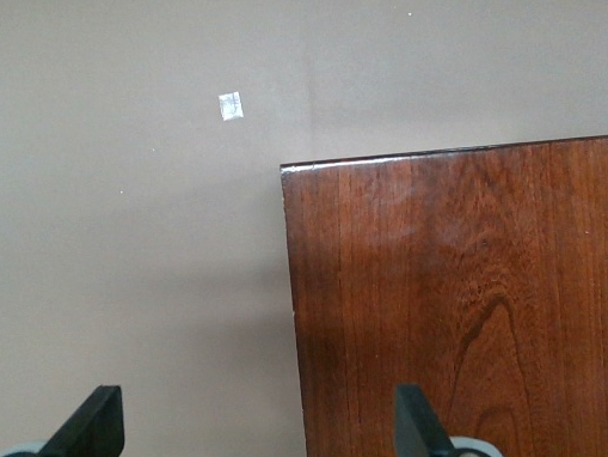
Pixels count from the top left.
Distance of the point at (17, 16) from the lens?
In this image, the depth of the point at (17, 16) is roughly 52.0 cm.
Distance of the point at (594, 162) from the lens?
In this image, the depth of the point at (594, 162) is roughly 34.4 cm.
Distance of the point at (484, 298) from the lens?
In this image, the depth of the point at (484, 298) is roughly 35.4 cm.
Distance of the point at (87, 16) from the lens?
In this image, the depth of the point at (87, 16) is roughly 52.2 cm.
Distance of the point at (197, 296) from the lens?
In this image, the depth of the point at (197, 296) is roughly 56.4 cm.
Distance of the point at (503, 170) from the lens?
In this image, the depth of the point at (503, 170) is roughly 34.3 cm.
